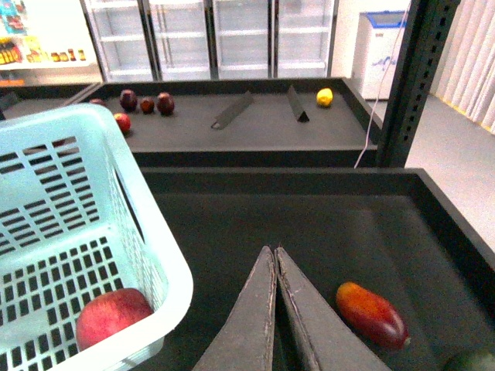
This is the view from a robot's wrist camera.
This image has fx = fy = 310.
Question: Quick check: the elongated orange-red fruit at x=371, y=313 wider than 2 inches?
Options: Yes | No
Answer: Yes

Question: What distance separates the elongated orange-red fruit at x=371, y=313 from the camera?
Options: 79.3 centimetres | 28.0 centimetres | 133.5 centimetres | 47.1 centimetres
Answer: 47.1 centimetres

